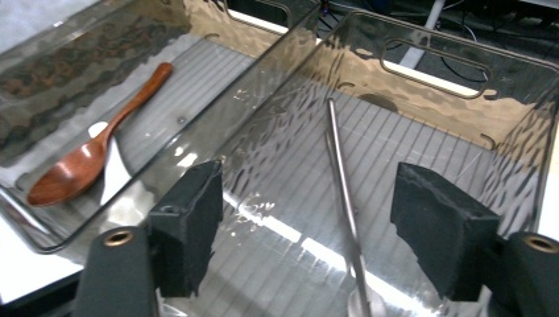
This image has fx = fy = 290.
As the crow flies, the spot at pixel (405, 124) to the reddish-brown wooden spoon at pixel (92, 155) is 0.269 m.
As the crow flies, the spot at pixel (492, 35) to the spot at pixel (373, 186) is 1.643 m.
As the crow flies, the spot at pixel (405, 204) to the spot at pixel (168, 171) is 0.133 m.
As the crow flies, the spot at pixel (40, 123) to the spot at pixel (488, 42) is 1.735 m.
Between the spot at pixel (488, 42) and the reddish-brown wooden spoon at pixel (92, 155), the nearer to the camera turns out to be the reddish-brown wooden spoon at pixel (92, 155).
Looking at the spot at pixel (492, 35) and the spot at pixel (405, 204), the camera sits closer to the spot at pixel (405, 204).
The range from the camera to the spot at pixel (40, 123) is 0.260 m.
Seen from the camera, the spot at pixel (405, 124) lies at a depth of 0.258 m.
